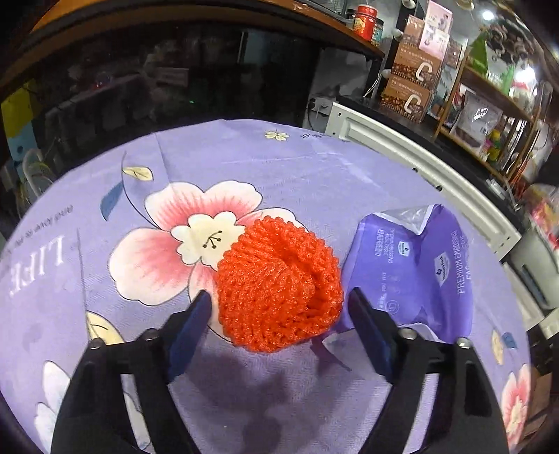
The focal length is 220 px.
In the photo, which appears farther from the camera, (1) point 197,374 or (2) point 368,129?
(2) point 368,129

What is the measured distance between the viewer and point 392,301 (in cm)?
13.1

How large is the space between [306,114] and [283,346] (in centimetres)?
123.4

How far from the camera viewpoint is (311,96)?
1.029 meters

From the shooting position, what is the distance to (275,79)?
102.8 cm

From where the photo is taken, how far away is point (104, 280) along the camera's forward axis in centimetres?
12.6

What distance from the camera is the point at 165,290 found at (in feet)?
0.444

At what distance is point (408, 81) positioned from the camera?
0.569 m

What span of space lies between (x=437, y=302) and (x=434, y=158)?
57.5 cm

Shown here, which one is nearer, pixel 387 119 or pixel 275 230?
pixel 275 230

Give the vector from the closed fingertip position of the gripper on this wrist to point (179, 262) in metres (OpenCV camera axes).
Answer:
(-0.078, -0.013, 0.022)

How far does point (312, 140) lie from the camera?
0.329 meters

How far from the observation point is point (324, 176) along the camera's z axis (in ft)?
0.859

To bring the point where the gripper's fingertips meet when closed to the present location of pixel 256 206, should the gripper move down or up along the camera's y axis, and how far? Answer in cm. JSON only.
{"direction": "up", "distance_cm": 6.2}

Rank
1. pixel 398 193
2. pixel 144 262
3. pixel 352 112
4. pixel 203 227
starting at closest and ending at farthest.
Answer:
pixel 144 262, pixel 203 227, pixel 398 193, pixel 352 112

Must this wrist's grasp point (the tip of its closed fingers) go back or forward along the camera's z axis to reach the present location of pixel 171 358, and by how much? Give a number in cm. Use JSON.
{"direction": "back", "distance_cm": 6.8}

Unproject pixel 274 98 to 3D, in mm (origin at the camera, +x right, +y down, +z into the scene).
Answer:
(-31, -823, 1108)

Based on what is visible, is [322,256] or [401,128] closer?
[322,256]

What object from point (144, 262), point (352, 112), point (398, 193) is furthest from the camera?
point (352, 112)

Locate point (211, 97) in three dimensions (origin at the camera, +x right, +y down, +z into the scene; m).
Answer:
(-0.402, -0.805, 1.030)

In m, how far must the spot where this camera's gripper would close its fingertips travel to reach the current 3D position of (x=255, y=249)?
0.031

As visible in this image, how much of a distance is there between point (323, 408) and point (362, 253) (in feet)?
0.429

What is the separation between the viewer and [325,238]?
19.4 centimetres

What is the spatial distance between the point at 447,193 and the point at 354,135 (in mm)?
358

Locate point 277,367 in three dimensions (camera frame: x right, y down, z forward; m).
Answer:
(-0.002, 0.083, 0.116)

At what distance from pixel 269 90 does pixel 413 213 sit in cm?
126.7

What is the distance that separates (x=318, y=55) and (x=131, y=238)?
4.143 feet
